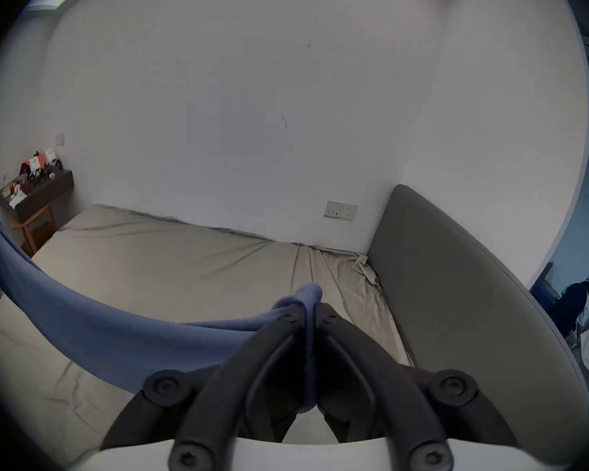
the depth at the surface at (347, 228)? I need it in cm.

It's 114.2 centimetres away.

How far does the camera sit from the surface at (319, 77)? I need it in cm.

It's 70.5 centimetres away.

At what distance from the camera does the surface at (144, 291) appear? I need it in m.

The camera is 0.641 metres from the surface at (144, 291).

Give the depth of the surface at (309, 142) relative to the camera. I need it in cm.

The camera is 87.2 centimetres from the surface at (309, 142).

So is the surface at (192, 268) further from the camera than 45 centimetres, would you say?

yes

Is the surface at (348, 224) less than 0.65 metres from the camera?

no

